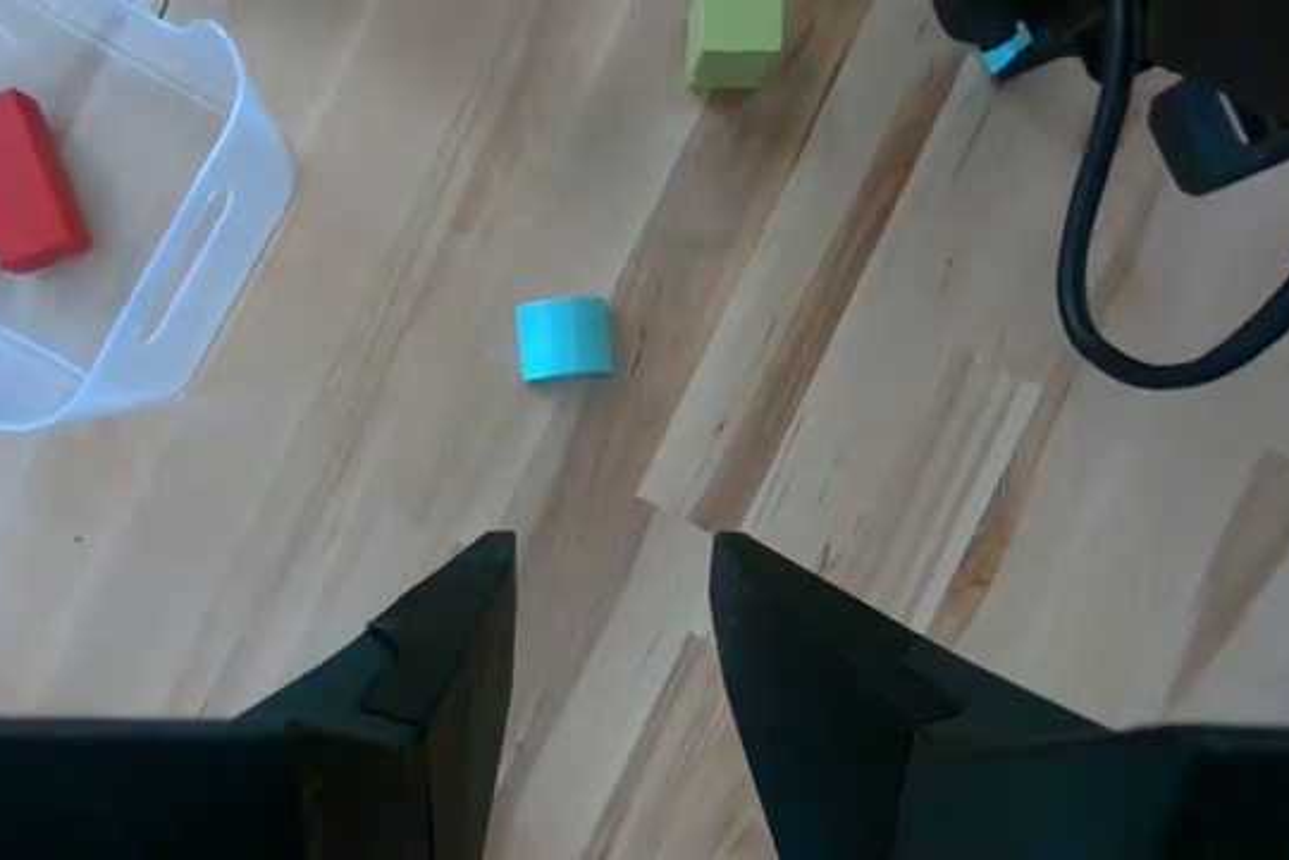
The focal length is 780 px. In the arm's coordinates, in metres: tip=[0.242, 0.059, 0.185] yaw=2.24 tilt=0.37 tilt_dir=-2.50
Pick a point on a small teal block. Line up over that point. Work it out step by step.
Small teal block: pixel (559, 323)
Going straight down, the gripper lands at: (577, 497)
Error right in the image ≈ -0.007 m
Error up in the image ≈ 0.067 m
Image right, in the arm's axes = (cos(yaw), sin(yaw)) = (cos(2.24), sin(2.24)) = (-0.620, 0.784)
Image up, in the arm's axes = (-sin(yaw), cos(yaw)) = (-0.784, -0.620)
Move = error right × image right + error up × image up = -0.007 × (-0.620, 0.784) + 0.067 × (-0.784, -0.620) = (-0.048, -0.047) m
Goal = tip + move = (0.242, 0.059) + (-0.048, -0.047) = (0.194, 0.012) m
Length of the move = √((-0.048)² + (-0.047)²) = 0.067 m
Lined up already (within 0.02 m)? 0.067 ≥ 0.02, so no
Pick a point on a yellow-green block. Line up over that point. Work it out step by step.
Yellow-green block: pixel (738, 51)
Going straight down, the gripper lands at: (577, 497)
Error right in the image ≈ 0.059 m
Error up in the image ≈ 0.166 m
Image right, in the arm's axes = (cos(yaw), sin(yaw)) = (cos(2.24), sin(2.24)) = (-0.620, 0.784)
Image up, in the arm's axes = (-sin(yaw), cos(yaw)) = (-0.784, -0.620)
Move = error right × image right + error up × image up = 0.059 × (-0.620, 0.784) + 0.166 × (-0.784, -0.620) = (-0.167, -0.057) m
Goal = tip + move = (0.242, 0.059) + (-0.167, -0.057) = (0.075, 0.002) m
Length of the move = √((-0.167)² + (-0.057)²) = 0.176 m
Lined up already (within 0.02 m)? 0.176 ≥ 0.02, so no
